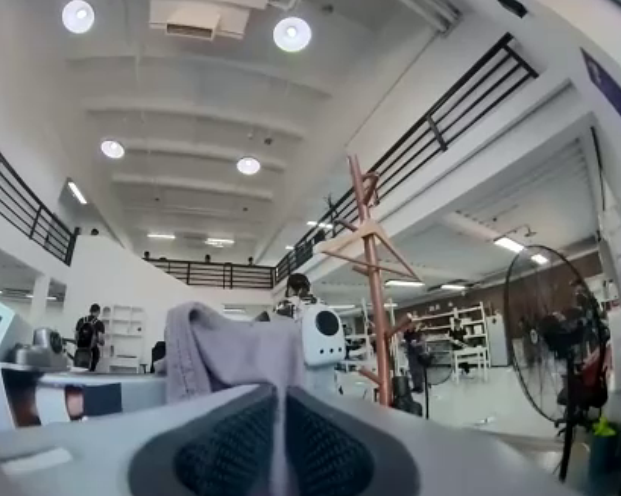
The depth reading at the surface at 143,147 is 4.3 meters.
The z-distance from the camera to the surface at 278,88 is 4.1 meters.
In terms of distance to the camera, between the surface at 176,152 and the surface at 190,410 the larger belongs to the surface at 176,152.
